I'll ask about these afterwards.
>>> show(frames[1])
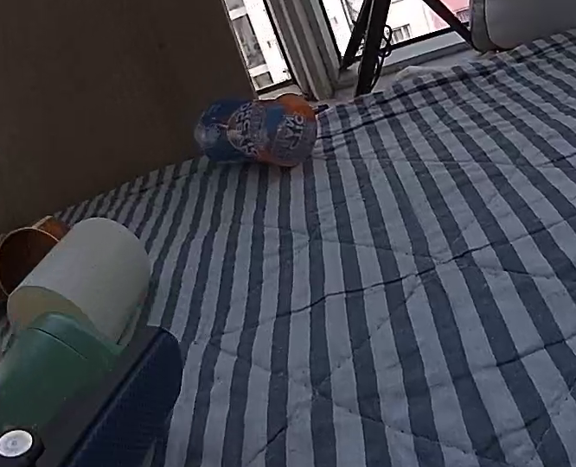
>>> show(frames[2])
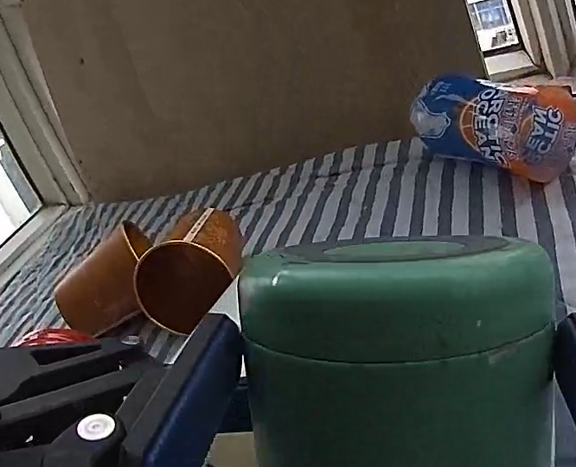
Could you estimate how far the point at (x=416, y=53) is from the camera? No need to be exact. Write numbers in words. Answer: forty-six centimetres
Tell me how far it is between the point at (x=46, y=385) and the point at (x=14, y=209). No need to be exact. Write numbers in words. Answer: seventy-five centimetres
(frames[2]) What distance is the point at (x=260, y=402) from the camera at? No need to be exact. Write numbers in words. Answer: eleven centimetres
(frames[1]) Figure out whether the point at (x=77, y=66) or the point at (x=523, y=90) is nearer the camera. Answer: the point at (x=523, y=90)
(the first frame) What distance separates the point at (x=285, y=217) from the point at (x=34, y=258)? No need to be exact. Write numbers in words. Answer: twenty-three centimetres
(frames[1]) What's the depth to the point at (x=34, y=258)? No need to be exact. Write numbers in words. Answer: forty-four centimetres
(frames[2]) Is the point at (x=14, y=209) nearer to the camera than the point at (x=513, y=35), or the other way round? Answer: the point at (x=513, y=35)
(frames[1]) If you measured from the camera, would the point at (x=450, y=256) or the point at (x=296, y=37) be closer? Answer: the point at (x=450, y=256)
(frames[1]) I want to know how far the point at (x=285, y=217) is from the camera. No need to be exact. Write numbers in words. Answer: forty centimetres
